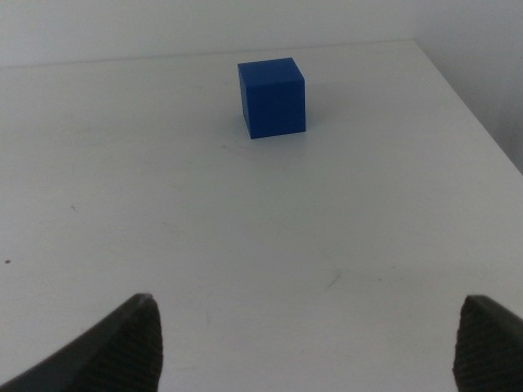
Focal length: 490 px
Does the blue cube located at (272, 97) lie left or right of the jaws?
Left.

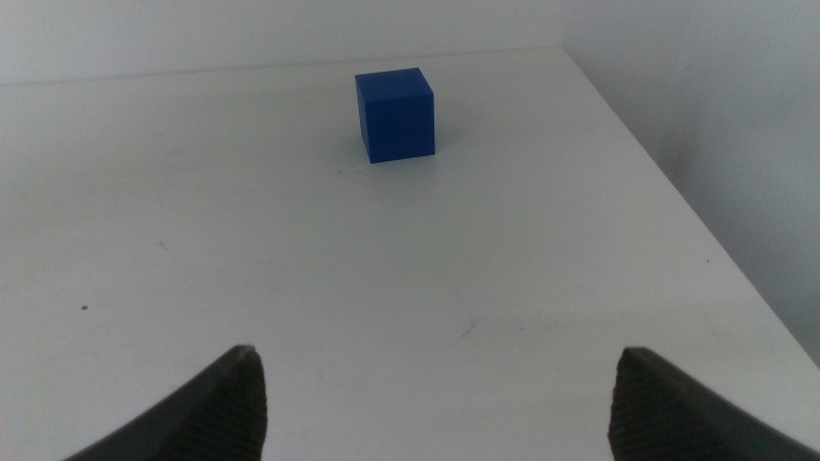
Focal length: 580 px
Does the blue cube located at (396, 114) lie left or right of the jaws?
Left.

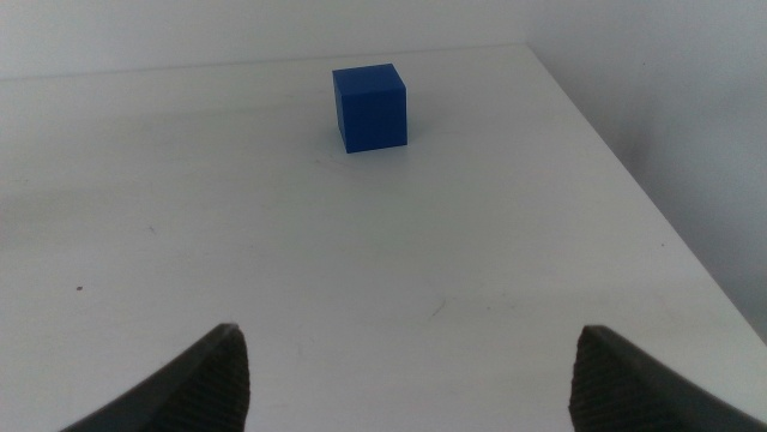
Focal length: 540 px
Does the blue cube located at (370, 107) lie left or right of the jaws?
Left.

